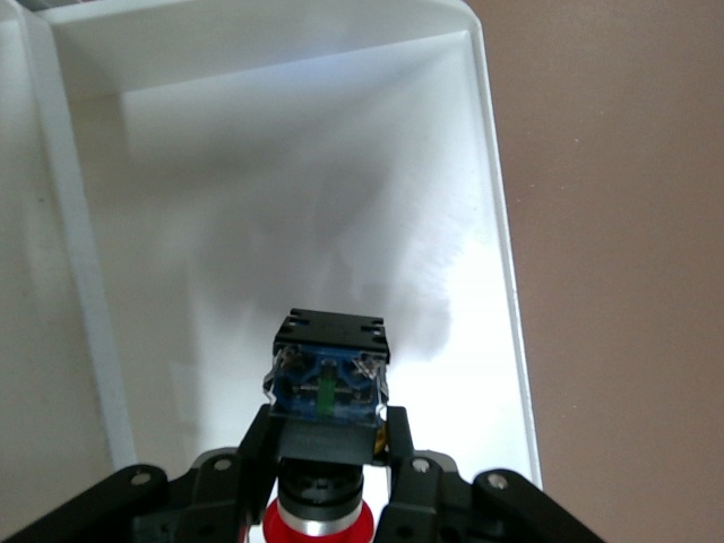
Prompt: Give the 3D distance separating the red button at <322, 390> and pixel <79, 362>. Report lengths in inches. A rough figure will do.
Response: 4 inches

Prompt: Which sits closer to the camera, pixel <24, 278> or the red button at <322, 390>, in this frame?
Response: The red button at <322, 390>

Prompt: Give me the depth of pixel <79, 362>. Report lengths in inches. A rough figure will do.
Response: 7 inches

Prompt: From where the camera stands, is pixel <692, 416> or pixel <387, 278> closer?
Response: Pixel <387, 278>

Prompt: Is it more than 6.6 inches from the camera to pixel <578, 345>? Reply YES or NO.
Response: YES

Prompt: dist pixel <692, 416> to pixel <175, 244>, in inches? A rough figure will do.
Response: 15 inches

